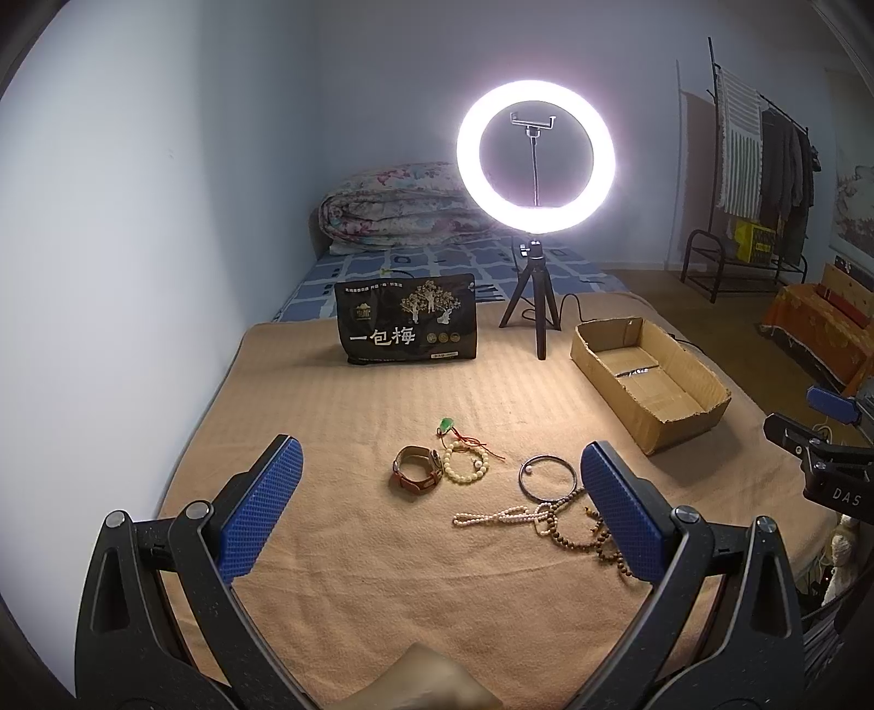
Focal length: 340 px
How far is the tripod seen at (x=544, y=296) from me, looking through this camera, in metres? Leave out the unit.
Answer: 0.570
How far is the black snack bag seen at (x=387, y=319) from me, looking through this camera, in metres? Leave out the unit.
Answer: 0.556
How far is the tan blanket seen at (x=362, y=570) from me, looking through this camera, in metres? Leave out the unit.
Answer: 0.272
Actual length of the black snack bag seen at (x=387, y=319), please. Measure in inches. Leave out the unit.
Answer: 9.1
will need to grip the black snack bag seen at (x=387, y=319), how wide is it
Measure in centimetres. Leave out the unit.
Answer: 14.0
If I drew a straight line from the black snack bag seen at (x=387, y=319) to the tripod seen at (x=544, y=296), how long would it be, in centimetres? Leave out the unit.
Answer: 27.7
